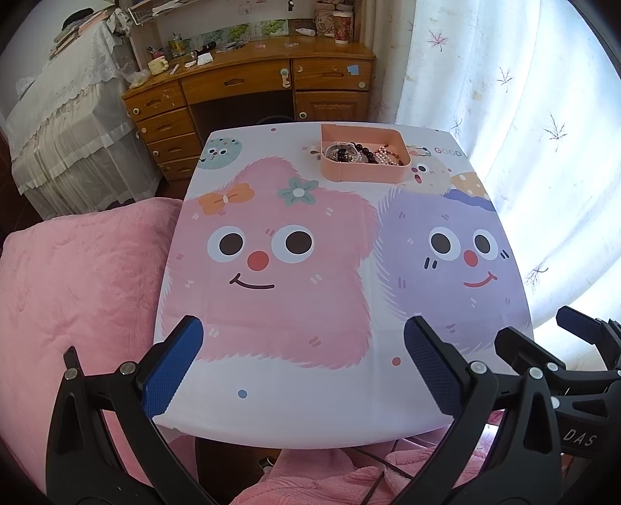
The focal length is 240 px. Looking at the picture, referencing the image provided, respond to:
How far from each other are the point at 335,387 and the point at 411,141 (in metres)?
0.556

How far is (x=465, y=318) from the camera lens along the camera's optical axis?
12.01 inches

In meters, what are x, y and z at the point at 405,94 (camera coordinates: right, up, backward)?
(0.317, 0.468, -0.593)

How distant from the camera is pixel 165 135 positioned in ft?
3.303

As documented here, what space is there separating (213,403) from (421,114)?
2.917 ft

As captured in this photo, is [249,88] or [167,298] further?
[249,88]

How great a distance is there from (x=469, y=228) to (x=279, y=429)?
47.1 centimetres

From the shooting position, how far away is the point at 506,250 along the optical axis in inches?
14.06

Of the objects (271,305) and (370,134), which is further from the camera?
(370,134)

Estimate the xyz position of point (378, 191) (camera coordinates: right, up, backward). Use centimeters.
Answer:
(14.0, 10.0, -43.2)

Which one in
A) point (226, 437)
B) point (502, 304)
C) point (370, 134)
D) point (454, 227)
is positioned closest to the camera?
point (226, 437)

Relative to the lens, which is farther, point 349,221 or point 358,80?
point 358,80

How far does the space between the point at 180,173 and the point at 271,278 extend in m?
1.232

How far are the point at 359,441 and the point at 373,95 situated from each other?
3.845 ft

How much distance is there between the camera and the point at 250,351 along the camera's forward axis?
302 millimetres

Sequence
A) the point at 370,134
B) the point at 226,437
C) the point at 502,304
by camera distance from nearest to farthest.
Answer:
the point at 226,437, the point at 502,304, the point at 370,134

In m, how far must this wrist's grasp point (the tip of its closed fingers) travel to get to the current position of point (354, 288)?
0.226

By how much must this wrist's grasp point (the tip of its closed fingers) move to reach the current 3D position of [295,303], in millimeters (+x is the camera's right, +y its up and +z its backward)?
(-14, -51, -204)

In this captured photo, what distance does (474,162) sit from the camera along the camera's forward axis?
0.468 meters

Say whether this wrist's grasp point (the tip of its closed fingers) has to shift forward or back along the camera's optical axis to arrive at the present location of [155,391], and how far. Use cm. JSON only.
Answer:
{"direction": "back", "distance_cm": 7.1}

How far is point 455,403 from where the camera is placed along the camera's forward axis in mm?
55

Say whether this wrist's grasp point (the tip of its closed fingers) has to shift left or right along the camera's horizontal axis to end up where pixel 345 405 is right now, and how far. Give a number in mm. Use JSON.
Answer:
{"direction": "right", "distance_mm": 54}

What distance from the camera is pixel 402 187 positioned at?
436mm

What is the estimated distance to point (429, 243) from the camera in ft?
1.224

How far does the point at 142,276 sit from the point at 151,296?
62mm

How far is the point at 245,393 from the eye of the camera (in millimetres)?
272

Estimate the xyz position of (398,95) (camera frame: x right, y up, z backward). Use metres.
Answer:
(0.310, 0.490, -0.633)
